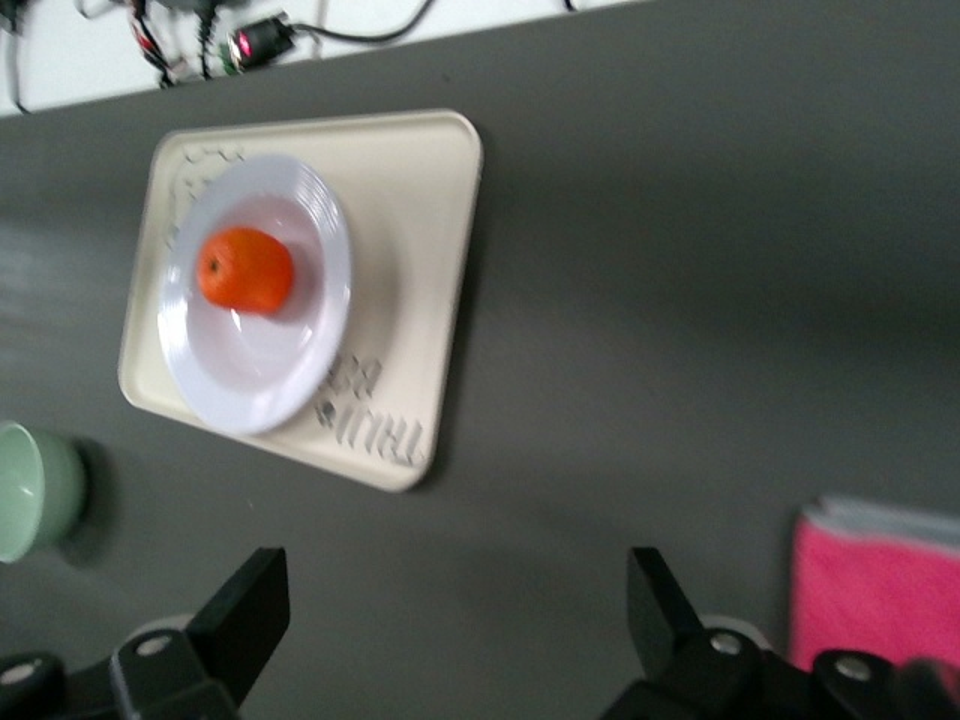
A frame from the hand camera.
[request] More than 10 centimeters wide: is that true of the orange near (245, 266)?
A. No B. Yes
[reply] A
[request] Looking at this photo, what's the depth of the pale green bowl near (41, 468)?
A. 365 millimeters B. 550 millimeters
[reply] B
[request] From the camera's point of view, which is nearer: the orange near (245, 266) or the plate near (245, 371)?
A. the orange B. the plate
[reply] A
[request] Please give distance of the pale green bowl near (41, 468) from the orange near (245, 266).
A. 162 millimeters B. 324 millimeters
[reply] B
